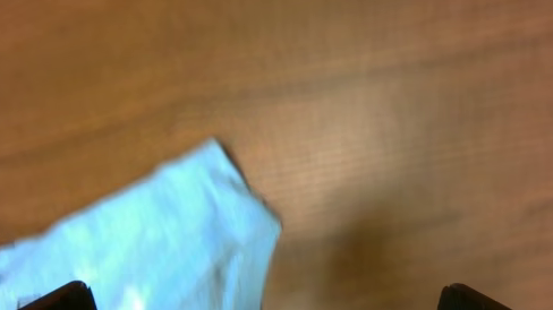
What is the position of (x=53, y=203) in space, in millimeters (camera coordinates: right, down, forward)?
(-155, 33, 248)

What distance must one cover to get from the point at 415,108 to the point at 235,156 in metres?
0.109

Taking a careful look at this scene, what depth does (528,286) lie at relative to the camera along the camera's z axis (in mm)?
189

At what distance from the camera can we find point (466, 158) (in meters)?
0.202

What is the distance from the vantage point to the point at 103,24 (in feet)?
0.841

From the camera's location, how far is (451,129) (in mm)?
205

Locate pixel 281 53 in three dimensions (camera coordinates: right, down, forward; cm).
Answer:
(0.3, -6.2, 22.9)

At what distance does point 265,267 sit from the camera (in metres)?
0.215

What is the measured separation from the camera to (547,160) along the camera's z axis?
0.194 m

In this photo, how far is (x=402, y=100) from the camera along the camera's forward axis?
21.2 centimetres

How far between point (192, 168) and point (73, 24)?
14.7 cm

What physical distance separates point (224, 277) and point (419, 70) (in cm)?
16.2

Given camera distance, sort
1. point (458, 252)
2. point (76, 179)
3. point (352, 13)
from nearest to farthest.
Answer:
point (458, 252) → point (352, 13) → point (76, 179)

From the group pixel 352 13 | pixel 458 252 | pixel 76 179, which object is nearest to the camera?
pixel 458 252

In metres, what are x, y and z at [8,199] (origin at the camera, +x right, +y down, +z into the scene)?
(-0.193, 0.032, 0.256)

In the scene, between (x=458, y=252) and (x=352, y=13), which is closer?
(x=458, y=252)

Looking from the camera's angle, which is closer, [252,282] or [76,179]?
[252,282]

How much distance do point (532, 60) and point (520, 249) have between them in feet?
0.331

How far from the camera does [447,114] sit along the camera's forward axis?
8.14 inches

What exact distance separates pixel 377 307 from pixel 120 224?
0.518 feet

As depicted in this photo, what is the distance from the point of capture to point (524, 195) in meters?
0.195

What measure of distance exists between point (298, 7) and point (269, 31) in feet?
0.075

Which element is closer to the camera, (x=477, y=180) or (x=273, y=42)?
(x=477, y=180)
